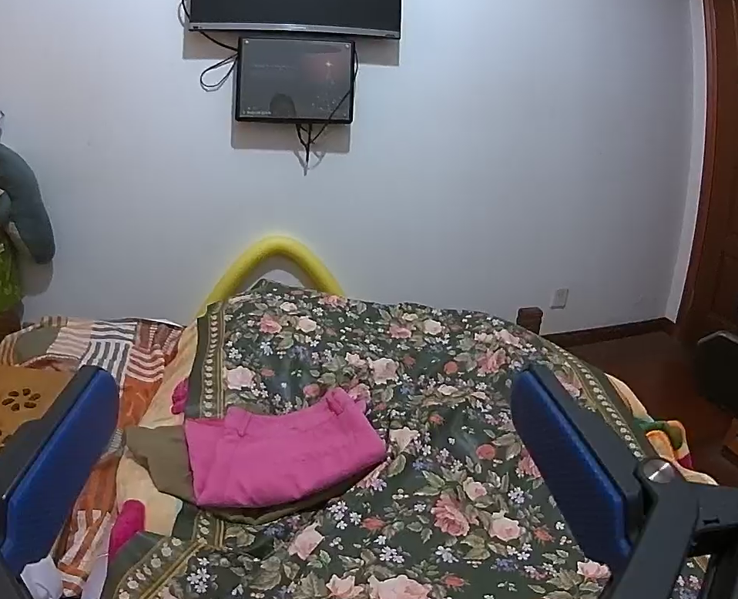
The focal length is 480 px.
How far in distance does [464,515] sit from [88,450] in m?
0.494

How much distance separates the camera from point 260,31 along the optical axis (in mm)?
1359

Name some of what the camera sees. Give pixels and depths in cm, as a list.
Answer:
- floral bedspread (390,548): 44.4 cm
- olive-brown garment (159,456): 58.3 cm
- yellow bed rail (278,249): 166.0 cm

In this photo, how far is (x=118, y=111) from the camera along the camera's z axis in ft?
4.534

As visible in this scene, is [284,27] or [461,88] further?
[461,88]

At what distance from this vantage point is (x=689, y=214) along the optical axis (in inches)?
83.11

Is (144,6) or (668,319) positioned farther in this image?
(668,319)

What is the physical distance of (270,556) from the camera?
1.528 feet

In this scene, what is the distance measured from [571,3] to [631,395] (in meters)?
1.712

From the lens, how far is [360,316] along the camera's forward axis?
1.001m

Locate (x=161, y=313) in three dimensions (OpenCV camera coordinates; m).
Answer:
(-0.780, 0.069, 1.673)

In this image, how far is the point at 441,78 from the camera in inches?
63.35

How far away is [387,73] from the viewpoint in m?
1.559

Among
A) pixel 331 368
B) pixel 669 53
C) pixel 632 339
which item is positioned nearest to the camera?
pixel 331 368

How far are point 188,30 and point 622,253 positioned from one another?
7.093 ft

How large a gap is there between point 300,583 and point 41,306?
66.73 inches

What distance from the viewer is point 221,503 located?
1.764 feet

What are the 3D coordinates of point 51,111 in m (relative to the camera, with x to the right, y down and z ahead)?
(-1.126, -0.646, 1.311)
